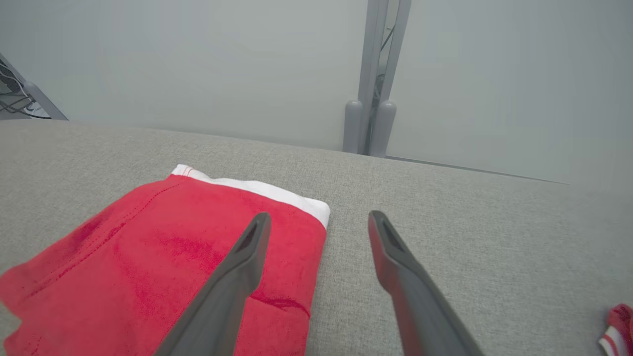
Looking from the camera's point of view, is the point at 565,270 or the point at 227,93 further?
the point at 227,93

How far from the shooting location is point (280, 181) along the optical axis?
23.8 cm

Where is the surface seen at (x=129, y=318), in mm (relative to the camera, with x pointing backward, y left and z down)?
(-156, 121, 80)

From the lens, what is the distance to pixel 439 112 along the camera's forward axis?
539 millimetres

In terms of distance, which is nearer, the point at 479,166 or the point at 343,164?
the point at 343,164

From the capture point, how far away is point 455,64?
1.495 ft

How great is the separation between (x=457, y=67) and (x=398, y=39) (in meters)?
0.13

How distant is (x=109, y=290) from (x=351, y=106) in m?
0.53

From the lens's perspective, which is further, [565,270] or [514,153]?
[514,153]

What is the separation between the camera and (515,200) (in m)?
0.21

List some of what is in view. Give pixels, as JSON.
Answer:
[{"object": "small red-and-white scrap", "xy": [618, 331]}]

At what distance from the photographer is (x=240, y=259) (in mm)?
81

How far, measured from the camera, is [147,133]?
1.023 feet

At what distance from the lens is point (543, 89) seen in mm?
443

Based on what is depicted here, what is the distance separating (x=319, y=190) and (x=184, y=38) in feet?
1.82

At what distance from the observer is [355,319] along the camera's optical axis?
6.18 inches

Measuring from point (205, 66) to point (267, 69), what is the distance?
0.16 meters

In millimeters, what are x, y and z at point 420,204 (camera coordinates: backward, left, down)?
(-215, -92, 8)
